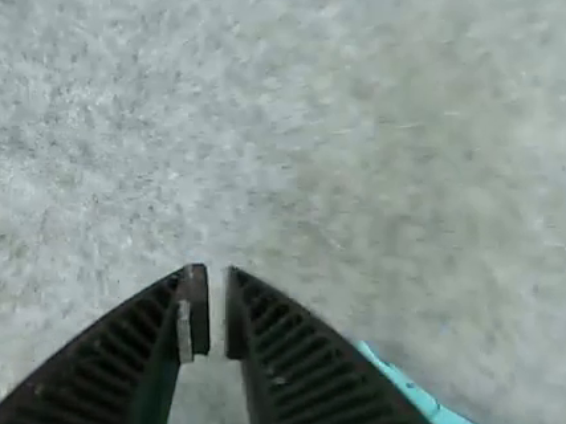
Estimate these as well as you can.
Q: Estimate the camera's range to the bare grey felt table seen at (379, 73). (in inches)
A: 9.1 inches.
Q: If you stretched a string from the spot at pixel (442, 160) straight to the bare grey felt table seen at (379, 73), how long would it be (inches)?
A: 1.7 inches.
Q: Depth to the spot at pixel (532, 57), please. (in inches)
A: 9.7 inches.
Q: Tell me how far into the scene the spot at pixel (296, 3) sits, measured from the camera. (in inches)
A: 8.5 inches.
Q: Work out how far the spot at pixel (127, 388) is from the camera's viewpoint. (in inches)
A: 3.6 inches.
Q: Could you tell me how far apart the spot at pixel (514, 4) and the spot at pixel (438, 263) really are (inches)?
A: 4.1 inches.
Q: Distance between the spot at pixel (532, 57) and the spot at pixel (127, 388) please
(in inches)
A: 8.5 inches.
